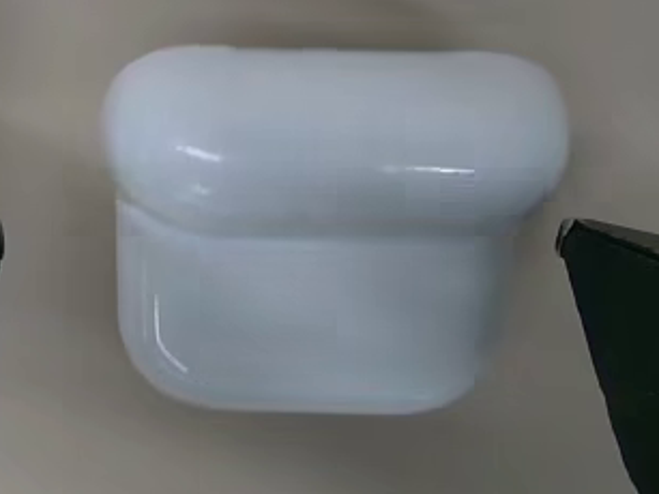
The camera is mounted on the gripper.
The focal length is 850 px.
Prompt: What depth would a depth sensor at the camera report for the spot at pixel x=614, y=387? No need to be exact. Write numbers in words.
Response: nine centimetres

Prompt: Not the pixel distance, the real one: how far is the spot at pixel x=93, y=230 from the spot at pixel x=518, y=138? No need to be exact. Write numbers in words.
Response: five centimetres

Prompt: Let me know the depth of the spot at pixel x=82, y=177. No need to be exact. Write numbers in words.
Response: ten centimetres

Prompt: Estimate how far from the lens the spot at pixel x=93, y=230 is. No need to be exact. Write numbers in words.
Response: eleven centimetres

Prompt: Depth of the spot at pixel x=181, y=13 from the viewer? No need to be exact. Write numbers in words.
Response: ten centimetres

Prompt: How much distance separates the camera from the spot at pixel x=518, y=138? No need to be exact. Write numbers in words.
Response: nine centimetres

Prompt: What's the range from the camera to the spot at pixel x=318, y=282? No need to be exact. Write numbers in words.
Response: ten centimetres

